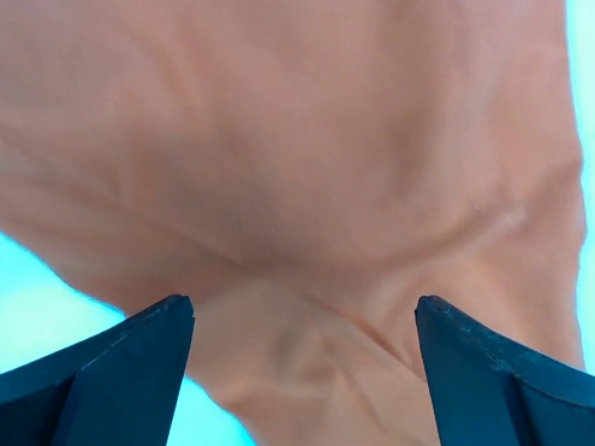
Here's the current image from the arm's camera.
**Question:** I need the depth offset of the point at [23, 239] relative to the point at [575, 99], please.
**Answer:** -1.4 inches, approximately.

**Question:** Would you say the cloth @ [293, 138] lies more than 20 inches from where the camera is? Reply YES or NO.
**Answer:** NO.

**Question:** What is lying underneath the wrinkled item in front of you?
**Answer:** A bright, pale blue surface.

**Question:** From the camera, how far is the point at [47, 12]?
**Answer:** 5.7 inches or so.

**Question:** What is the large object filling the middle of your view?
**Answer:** It is a wrinkled orange-brown piece of cloth.

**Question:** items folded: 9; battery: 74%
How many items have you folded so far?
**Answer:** I have folded 9 items so far.

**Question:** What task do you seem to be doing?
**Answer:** I seem to be handling a piece of fabric, perhaps to pick it up or fold it.

